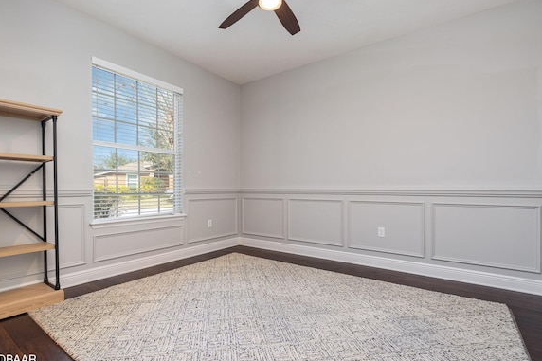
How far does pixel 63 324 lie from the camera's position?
6.35 ft

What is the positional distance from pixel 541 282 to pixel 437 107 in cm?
182

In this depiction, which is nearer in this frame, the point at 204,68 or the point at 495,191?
the point at 495,191

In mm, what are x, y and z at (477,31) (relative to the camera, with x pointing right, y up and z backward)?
(2007, 1454, -2869)

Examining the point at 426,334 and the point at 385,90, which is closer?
the point at 426,334

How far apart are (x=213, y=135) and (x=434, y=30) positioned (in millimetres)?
2982

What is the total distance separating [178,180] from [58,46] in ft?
6.15

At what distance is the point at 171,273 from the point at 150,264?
1.58 ft

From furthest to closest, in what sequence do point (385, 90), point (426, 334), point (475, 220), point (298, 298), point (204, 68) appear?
point (204, 68)
point (385, 90)
point (475, 220)
point (298, 298)
point (426, 334)

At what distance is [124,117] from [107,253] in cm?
149

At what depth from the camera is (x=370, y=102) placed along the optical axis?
138 inches

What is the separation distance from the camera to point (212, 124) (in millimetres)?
4266

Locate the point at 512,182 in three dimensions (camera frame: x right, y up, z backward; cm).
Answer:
(219, -2, -271)

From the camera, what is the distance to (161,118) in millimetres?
3597

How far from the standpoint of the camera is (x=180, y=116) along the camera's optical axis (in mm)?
3804

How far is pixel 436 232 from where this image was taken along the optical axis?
10.1 ft

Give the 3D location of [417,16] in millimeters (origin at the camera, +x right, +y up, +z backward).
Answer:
(1455, 1636, -2910)

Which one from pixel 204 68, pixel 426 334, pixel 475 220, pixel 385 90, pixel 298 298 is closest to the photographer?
pixel 426 334

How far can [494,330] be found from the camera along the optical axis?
194 centimetres

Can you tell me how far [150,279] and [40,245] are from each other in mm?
993

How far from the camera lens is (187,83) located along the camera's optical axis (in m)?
3.85

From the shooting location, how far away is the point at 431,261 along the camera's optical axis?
312cm
